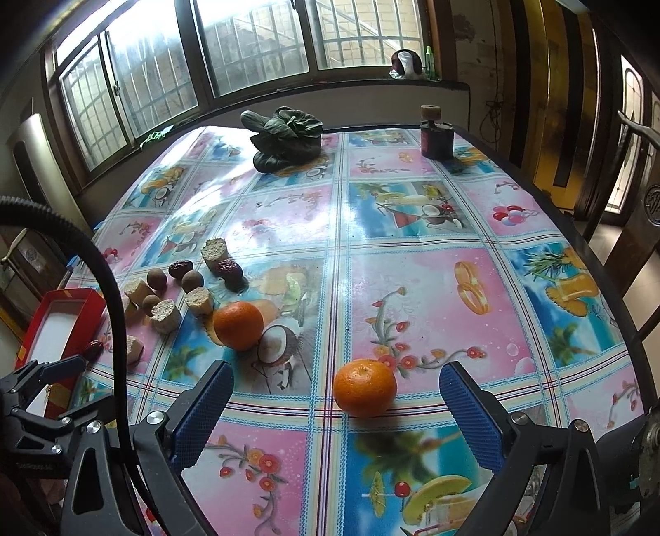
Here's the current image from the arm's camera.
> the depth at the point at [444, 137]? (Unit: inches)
12.7in
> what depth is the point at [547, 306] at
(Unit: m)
0.153m
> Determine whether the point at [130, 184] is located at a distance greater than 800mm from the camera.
Yep
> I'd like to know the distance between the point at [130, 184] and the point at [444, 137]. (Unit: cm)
178.9cm
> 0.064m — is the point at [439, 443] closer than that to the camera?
Nope
